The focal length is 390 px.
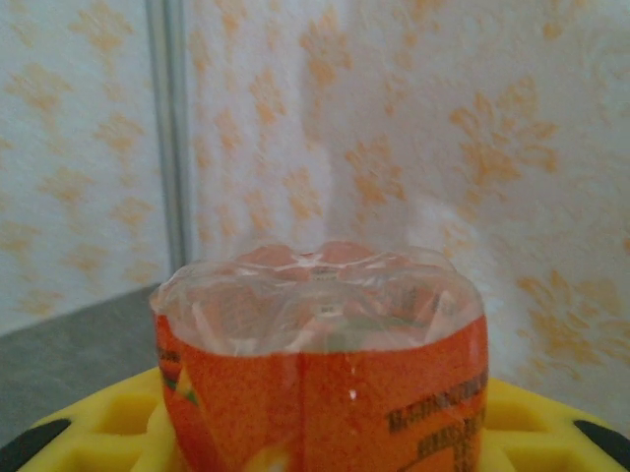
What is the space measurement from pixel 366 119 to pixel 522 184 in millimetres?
108

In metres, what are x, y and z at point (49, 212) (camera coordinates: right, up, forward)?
(-0.351, 0.026, 0.497)

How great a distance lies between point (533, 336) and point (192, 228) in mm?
513

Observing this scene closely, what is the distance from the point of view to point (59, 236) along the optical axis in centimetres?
52.3

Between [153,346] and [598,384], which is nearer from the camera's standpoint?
[598,384]

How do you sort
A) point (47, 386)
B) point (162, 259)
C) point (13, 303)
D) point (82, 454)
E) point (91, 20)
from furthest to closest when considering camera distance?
point (162, 259), point (13, 303), point (47, 386), point (91, 20), point (82, 454)

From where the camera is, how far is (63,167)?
18.74 inches

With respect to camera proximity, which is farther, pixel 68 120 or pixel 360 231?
pixel 68 120

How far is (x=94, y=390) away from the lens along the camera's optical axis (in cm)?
50.9

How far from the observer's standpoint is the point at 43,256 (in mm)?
526

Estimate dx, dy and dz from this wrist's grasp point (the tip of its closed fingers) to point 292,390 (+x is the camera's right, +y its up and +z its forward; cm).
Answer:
(-0.4, 1.5, -4.5)

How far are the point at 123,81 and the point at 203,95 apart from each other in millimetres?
105

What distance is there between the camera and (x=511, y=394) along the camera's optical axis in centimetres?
7.1

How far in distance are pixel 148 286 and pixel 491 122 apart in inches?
24.67

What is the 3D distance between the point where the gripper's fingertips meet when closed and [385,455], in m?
0.046

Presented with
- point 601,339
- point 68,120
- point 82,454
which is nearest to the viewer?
point 82,454

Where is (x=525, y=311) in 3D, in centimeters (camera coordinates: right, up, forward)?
(10.7, -4.1, 19.7)

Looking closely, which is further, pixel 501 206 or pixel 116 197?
pixel 116 197

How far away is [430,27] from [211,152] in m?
0.335

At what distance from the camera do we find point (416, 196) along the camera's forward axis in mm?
234

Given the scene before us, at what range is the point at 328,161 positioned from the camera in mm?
294

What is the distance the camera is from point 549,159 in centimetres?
16.9

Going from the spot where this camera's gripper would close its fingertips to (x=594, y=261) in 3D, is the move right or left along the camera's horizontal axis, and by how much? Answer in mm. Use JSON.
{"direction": "right", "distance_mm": 119}

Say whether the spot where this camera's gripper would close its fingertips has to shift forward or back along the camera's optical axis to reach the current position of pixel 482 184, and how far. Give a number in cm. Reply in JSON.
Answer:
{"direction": "forward", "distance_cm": 10.4}

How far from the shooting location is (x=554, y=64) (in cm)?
15.8

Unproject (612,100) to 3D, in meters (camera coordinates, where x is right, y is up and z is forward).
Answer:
(0.112, 0.051, 0.146)
